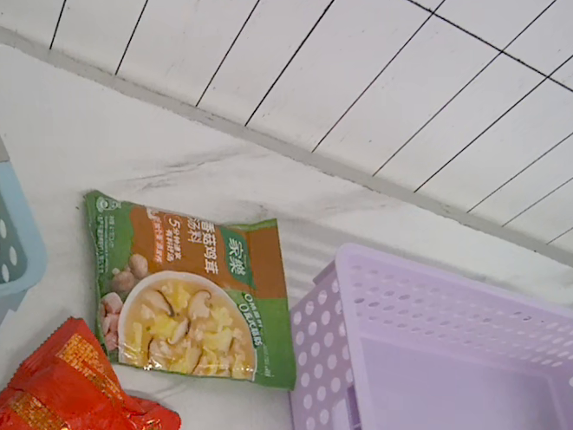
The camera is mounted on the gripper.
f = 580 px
<question>Depth of the point at (175, 123) from the viewer?
(A) 10.3 cm
(B) 49.0 cm
(C) 22.5 cm
(D) 107.0 cm</question>
<answer>(B)</answer>
<question>Tell me how far into the scene the point at (257, 64) sits, measured from the camera.
(A) 52.3 cm
(B) 35.8 cm</question>
<answer>(A)</answer>
<question>What's the distance to the point at (48, 392) from the camera position?
(A) 61.9 cm
(B) 135.0 cm
(C) 13.0 cm
(D) 28.4 cm</question>
<answer>(D)</answer>
<question>Which one is closer up, the point at (114, 185) or the point at (419, 201)?
(A) the point at (419, 201)
(B) the point at (114, 185)</question>
<answer>(B)</answer>
